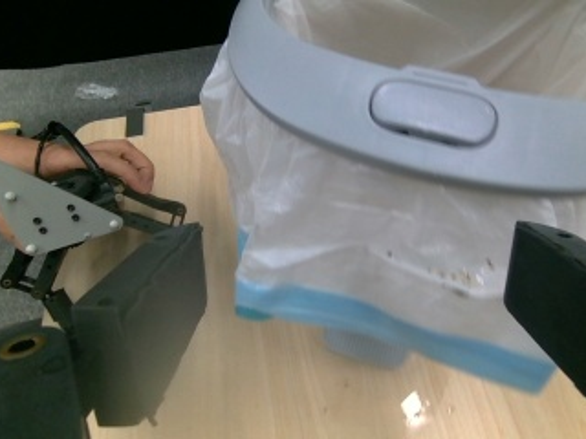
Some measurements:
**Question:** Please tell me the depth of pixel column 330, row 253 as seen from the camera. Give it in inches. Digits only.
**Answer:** 6.6

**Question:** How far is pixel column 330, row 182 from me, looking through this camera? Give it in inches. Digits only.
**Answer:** 5.9

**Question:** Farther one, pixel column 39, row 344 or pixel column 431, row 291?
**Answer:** pixel column 431, row 291

